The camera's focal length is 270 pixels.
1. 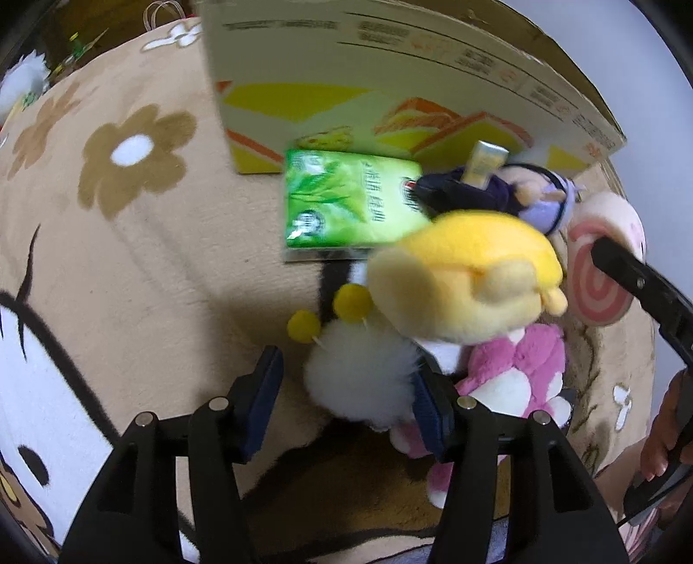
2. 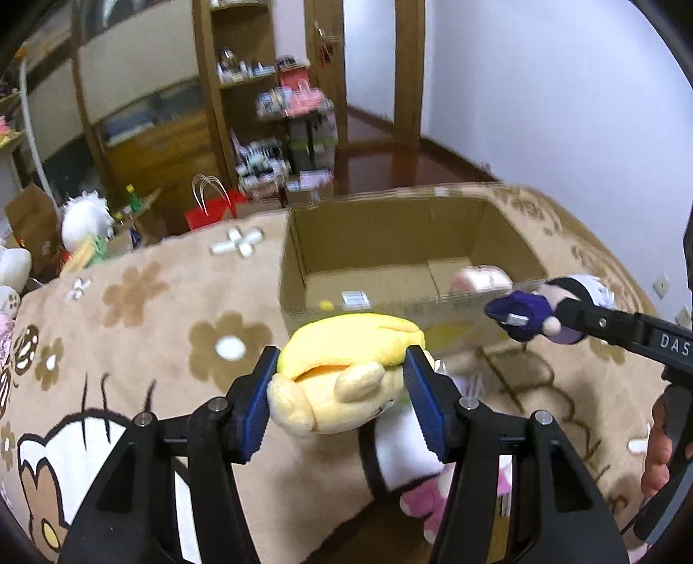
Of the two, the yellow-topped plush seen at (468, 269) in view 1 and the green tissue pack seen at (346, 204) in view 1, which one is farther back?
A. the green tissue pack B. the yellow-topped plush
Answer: A
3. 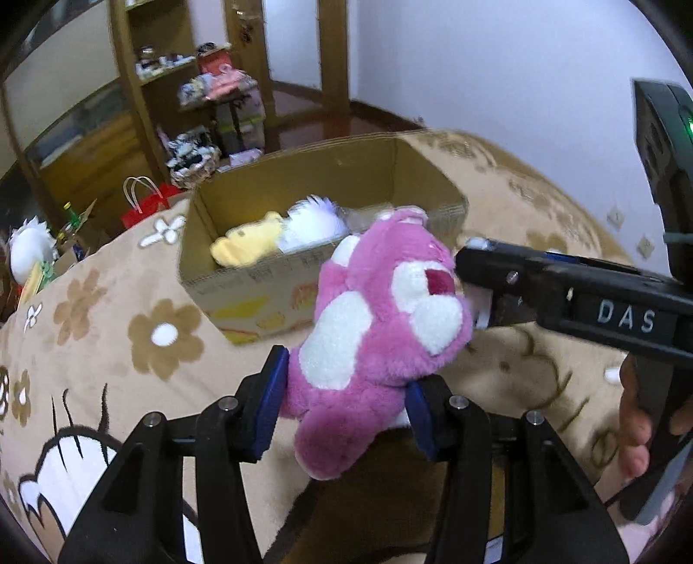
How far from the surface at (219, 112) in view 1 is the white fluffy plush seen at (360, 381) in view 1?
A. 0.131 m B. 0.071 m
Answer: A
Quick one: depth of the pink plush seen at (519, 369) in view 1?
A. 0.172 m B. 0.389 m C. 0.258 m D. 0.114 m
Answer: D
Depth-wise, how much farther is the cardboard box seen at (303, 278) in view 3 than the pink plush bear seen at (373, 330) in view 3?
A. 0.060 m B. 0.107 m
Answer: B
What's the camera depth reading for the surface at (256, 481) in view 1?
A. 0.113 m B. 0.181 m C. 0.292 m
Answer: A
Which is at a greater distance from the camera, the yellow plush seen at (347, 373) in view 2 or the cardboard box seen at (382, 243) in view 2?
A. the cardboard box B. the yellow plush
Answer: A
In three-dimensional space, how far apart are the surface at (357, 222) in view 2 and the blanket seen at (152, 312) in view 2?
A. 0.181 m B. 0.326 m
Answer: B
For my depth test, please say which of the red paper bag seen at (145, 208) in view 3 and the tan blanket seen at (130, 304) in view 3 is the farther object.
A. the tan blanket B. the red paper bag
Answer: B
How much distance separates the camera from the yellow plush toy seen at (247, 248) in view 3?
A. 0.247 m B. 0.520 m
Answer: A
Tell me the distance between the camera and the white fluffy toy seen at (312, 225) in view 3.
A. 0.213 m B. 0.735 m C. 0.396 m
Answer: A
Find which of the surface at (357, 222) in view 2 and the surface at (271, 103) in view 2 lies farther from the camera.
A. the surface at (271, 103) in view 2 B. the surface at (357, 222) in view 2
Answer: A
